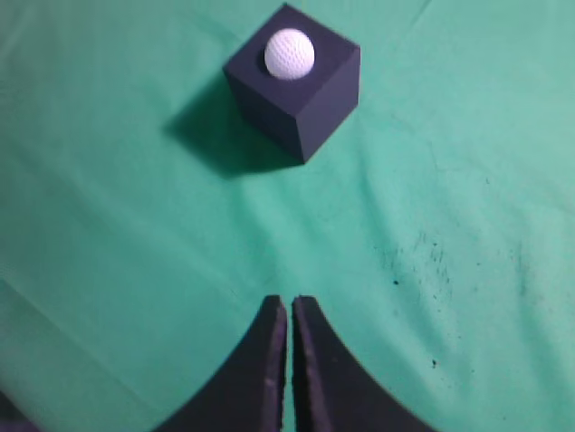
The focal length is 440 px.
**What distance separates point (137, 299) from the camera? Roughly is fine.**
About 15 inches

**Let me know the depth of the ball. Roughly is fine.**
About 14 inches

